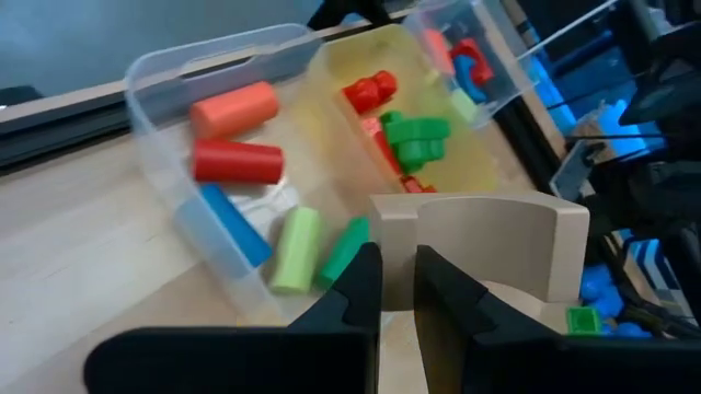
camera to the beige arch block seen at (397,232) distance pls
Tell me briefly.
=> 9.7 cm, roughly.
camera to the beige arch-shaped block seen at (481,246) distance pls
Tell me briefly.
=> 11.8 cm, roughly.
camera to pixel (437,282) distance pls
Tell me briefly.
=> 7.9 cm, roughly.
